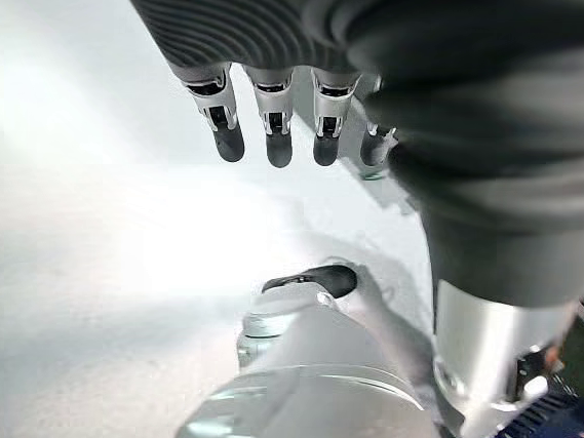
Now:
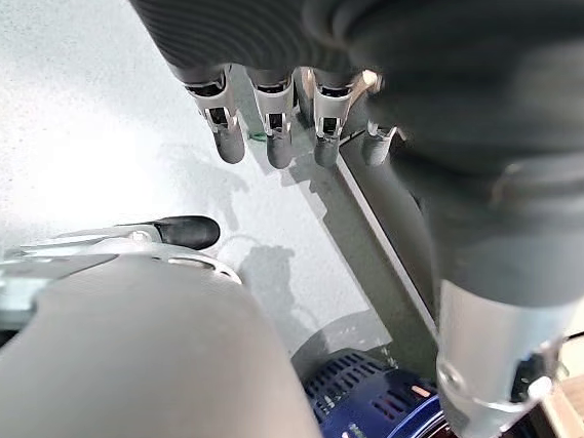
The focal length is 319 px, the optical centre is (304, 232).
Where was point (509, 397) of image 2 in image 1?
on the gripper
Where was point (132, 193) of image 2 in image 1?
[284, 251]
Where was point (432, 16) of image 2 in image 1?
on the gripper
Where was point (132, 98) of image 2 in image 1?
[272, 172]
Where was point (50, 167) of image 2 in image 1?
[222, 242]
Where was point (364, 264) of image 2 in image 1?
hidden
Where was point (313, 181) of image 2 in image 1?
hidden
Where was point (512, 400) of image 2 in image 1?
on the gripper
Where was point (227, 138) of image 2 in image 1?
on the gripper
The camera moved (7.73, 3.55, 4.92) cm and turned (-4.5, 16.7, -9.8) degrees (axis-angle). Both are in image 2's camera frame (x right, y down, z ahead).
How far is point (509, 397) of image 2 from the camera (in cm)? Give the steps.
Match in image 1: it moves with the camera, so can't triangulate
Depth: about 7.4 cm
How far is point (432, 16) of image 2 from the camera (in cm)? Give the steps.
Match in image 1: it moves with the camera, so can't triangulate
Depth: about 4.5 cm
